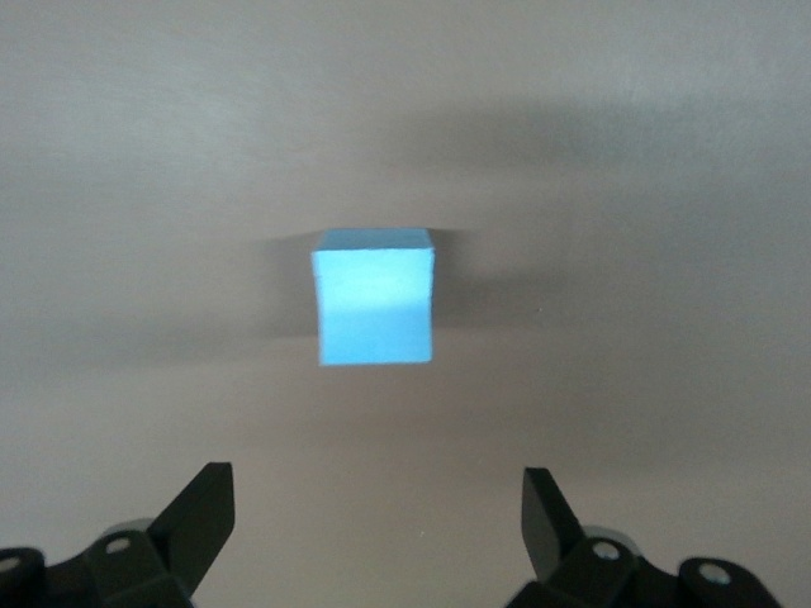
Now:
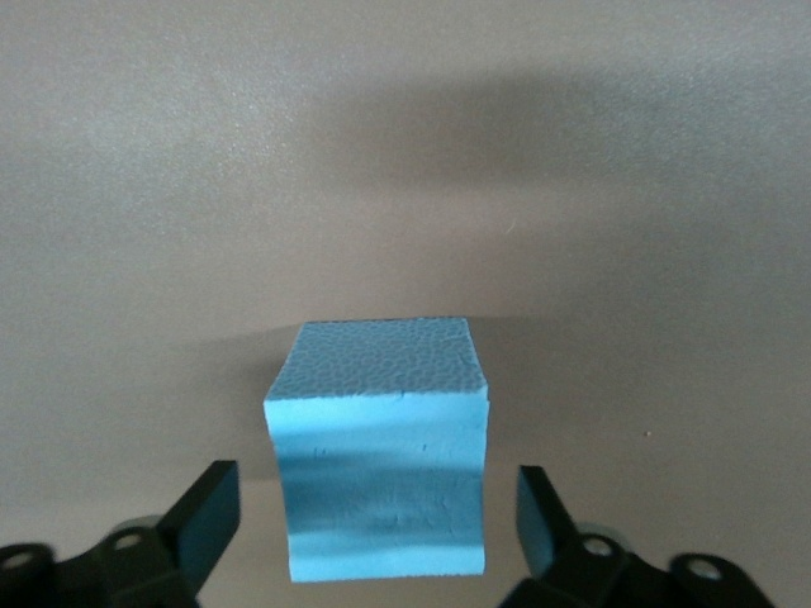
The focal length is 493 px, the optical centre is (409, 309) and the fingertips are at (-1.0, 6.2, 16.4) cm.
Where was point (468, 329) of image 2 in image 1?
[425, 232]
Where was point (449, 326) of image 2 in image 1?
[414, 231]
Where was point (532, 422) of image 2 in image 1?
[463, 298]
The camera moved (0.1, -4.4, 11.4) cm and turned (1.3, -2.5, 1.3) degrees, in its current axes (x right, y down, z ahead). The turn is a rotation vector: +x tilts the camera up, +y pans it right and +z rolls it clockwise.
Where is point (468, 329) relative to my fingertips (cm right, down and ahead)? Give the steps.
In image 1: (425, 232)
Lens distortion: small
Without the rotation = (425, 232) rotated by (-1.3, 2.5, -1.3) degrees = (445, 243)
Disparity in y = 243 - 329 = -86 px
Pixels from centre = 243 - 309 = -66 px
Depth = (focal length · move down - pixels from centre · move ahead) / disparity = (493 · (-4.4) - (-66) · 11.4) / (-86) = (-2169.2 - (-752.4)) / (-86) = -1416.8 / (-86) = 16.5 cm
Right of the camera = (x - centre x) · depth / focal length = (468 - 409) · 16.5 / 493 = 2.0 cm
Down from the camera = (y - centre y) · depth / focal length = (329 - 309) · 16.5 / 493 = 0.7 cm
From the fingertips = (right, down, depth) - fingertips = (2.0, 0.7, 16.5) - (-1.0, 6.2, 16.4) = (3.0, -5.5, 0.1) cm
Would closing now pinch that exact spot? no
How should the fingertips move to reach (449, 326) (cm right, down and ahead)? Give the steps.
In image 1: (414, 231)
Lens distortion: small
Without the rotation = (414, 231) rotated by (-1.3, 2.5, -1.3) degrees = (434, 242)
Disparity in y = 242 - 326 = -84 px
Pixels from centre = 242 - 309 = -67 px
Depth = (focal length · move down - pixels from centre · move ahead) / disparity = (493 · (-4.4) - (-67) · 11.4) / (-84) = (-2169.2 - (-763.8)) / (-84) = -1405.4 / (-84) = 16.7 cm
Right of the camera = (x - centre x) · depth / focal length = (449 - 409) · 16.7 / 493 = 1.4 cm
Down from the camera = (y - centre y) · depth / focal length = (326 - 309) · 16.7 / 493 = 0.6 cm
From the fingertips = (right, down, depth) - fingertips = (1.4, 0.6, 16.7) - (-1.0, 6.2, 16.4) = (2.4, -5.6, 0.3) cm
Would closing now pinch that exact spot? no
